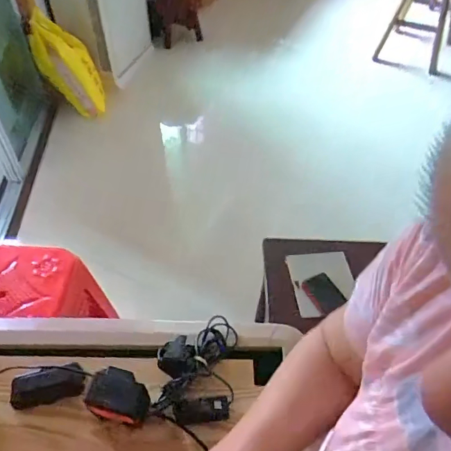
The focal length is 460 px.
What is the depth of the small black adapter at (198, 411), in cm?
65.9
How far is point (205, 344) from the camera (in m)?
0.709
